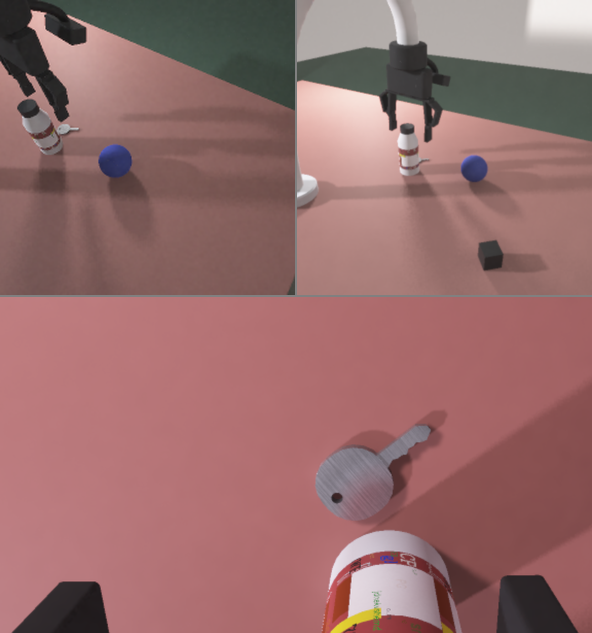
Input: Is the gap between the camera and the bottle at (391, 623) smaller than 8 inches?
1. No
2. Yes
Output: 2
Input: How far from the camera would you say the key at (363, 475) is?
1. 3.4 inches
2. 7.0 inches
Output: 2
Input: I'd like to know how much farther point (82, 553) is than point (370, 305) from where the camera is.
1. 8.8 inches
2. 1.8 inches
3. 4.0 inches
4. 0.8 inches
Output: 2
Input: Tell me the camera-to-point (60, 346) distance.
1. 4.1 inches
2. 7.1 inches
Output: 2
